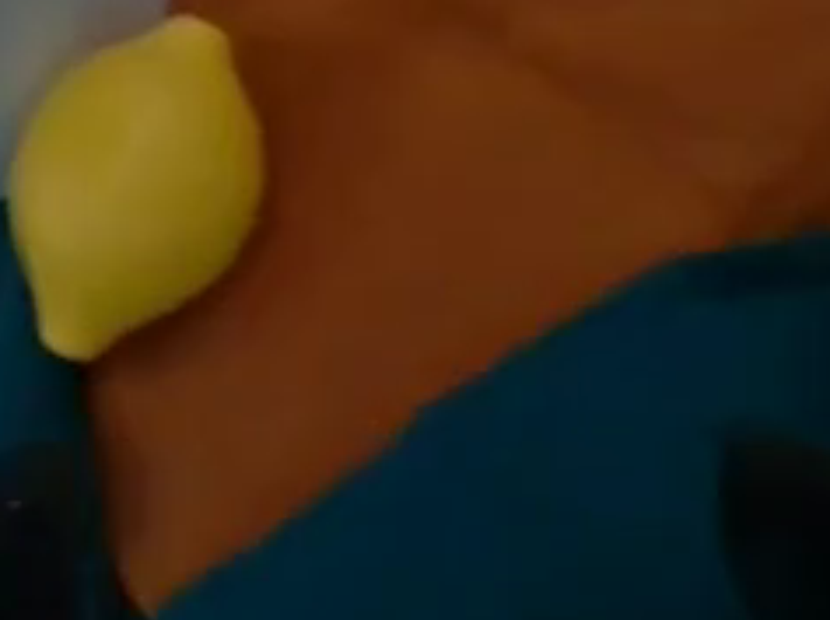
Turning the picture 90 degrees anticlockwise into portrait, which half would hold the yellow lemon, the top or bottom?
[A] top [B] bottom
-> [B] bottom
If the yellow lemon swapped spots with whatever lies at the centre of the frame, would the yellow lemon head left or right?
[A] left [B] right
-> [B] right
